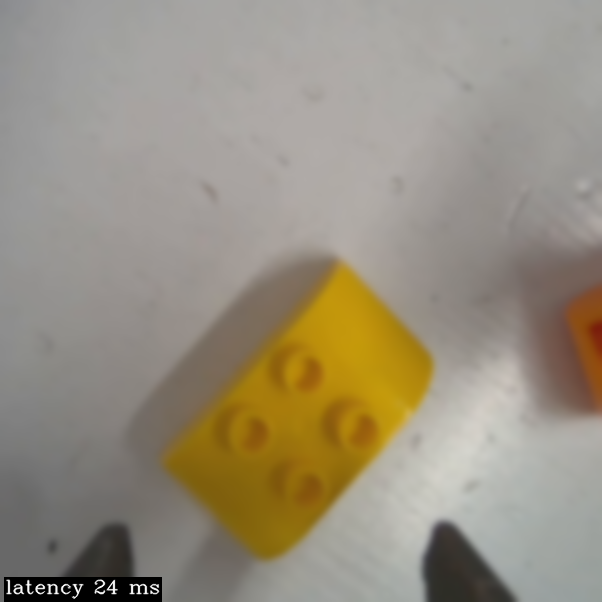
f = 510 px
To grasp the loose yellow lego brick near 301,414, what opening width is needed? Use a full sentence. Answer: The width of the loose yellow lego brick near 301,414 is 0.032 m.
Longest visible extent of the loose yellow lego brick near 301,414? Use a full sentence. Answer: At full length, the loose yellow lego brick near 301,414 measures close to 0.056 m.
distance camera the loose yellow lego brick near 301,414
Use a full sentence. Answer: The loose yellow lego brick near 301,414 sits 0.106 m from the camera.
